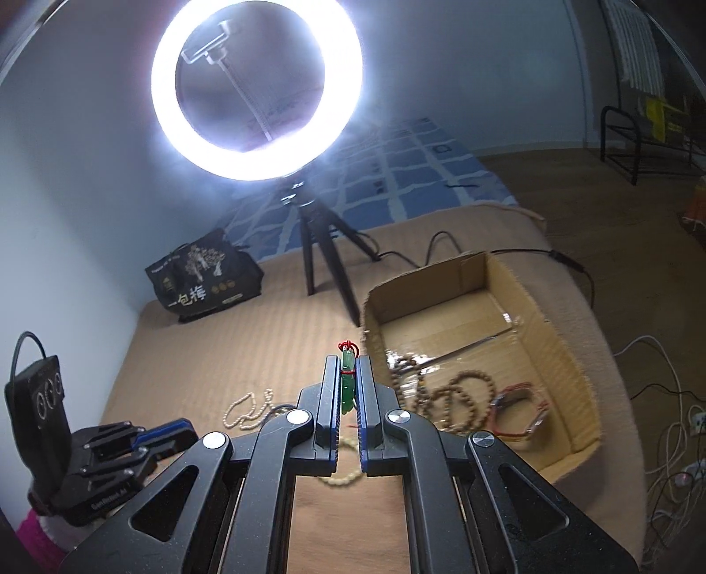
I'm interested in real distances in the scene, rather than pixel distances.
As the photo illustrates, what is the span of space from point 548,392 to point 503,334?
0.090 m

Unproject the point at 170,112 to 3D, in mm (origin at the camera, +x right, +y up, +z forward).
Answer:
(-218, 222, 224)

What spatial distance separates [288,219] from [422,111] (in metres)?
1.068

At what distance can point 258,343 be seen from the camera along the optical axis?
0.414 metres

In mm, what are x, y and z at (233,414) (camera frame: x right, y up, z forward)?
(-160, -170, 332)

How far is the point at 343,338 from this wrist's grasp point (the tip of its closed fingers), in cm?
23.8

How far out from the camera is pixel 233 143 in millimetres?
262

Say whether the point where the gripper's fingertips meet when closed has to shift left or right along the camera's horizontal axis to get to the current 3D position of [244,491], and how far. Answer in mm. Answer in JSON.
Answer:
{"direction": "left", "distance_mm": 26}

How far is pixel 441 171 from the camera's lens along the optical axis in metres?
0.639

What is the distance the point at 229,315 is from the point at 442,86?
4.839 feet

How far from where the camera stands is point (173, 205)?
811 millimetres

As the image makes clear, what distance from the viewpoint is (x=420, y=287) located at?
12.70 inches

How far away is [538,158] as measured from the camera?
113.0 cm

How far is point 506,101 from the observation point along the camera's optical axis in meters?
1.049

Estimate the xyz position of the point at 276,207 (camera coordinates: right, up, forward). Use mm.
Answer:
(-229, 280, 830)

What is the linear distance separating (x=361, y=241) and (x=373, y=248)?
6.7 cm

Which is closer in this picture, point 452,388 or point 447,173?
point 452,388

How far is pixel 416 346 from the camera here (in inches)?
12.05

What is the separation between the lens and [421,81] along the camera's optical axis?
106.3 centimetres

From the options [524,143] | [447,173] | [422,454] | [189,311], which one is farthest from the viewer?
[524,143]

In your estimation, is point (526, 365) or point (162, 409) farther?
point (162, 409)

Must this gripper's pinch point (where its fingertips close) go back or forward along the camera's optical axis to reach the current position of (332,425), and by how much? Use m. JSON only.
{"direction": "back", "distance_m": 0.052}

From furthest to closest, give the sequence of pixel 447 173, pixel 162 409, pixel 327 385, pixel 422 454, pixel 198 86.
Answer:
pixel 447 173, pixel 162 409, pixel 198 86, pixel 327 385, pixel 422 454

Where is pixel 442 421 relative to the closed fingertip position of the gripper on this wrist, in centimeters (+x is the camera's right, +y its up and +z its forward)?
(9.2, -9.0, 10.6)

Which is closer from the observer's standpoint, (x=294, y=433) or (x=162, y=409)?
(x=294, y=433)

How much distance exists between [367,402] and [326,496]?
22.2 cm

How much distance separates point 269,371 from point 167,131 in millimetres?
359
